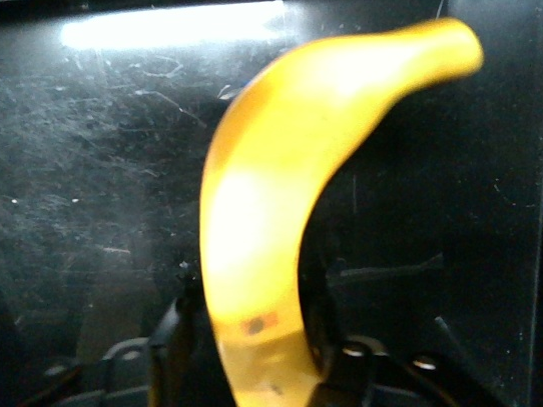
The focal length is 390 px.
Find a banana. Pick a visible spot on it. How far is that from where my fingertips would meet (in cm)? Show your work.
Where the fingertips would meet: pixel (254, 317), depth ~ 16.4 cm
Banana: pixel (308, 111), depth ~ 11.6 cm
Forward = object depth - fingertip depth = 11.6 - 16.4 = -4.8 cm
Right of the fingertips ~ 1.9 cm
Down from the fingertips ~ -8.0 cm
Straight-line distance = sqrt(forward**2 + right**2 + down**2) = sqrt((-4.8)**2 + 1.9**2 + (-8.0)**2) = 9.5 cm
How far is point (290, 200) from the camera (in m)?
0.12
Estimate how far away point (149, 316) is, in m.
0.16
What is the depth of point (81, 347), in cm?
16.7
